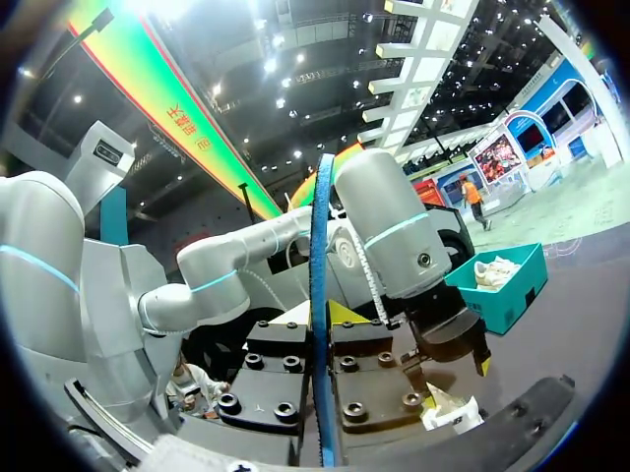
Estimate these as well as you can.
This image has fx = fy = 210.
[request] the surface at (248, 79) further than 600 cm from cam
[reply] No
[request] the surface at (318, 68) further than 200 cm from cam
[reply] Yes
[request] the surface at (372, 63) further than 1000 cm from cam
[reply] No
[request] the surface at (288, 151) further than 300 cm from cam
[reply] Yes
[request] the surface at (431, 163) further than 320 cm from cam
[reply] Yes
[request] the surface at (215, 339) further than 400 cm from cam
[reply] No
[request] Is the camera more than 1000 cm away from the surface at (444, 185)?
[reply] No
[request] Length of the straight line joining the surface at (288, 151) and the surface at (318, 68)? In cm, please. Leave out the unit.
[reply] 322
